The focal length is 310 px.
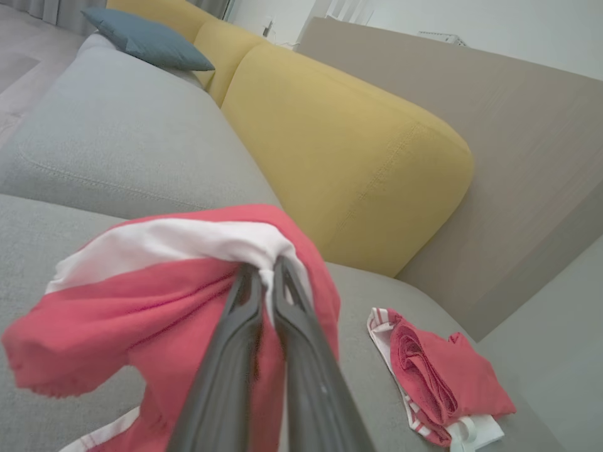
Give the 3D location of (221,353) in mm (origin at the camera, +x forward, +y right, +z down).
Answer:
(65, -18, 28)

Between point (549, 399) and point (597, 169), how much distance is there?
541 millimetres

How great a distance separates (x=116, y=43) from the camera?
1287mm

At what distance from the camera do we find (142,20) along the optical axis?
1433mm

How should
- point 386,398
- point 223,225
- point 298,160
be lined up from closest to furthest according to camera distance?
point 223,225 → point 386,398 → point 298,160

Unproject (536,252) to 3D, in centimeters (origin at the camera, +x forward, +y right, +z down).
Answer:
(67.3, 48.2, 5.6)

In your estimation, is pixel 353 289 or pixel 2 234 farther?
pixel 353 289

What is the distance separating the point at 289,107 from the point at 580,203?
0.725 meters

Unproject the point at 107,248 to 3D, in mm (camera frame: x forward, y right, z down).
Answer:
(90, -62, 7)

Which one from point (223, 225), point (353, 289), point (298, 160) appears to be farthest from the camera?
point (298, 160)

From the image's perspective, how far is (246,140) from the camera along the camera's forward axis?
113.0 centimetres

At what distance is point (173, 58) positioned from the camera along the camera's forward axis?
1398mm

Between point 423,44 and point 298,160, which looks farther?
point 423,44

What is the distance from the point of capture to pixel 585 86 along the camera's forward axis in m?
0.655

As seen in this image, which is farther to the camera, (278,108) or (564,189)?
(278,108)

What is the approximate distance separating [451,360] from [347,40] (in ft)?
4.481

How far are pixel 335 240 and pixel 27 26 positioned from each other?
3049 mm

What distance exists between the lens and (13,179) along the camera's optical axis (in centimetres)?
40.0

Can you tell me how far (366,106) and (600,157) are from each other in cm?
44.8

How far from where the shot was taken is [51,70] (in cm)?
161.7

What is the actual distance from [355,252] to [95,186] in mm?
542

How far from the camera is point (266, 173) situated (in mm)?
946

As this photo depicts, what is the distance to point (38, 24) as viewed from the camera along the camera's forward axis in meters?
2.295
